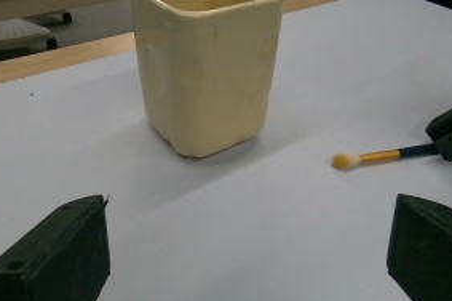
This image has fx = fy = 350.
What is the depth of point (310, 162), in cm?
27.1
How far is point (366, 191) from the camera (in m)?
0.252
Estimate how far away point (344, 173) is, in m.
0.264
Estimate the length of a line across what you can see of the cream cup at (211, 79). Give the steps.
Physical size ≈ 9.6 cm
Endpoints: (141, 79), (272, 79)
Size in the image = 272 − 141 = 131 px
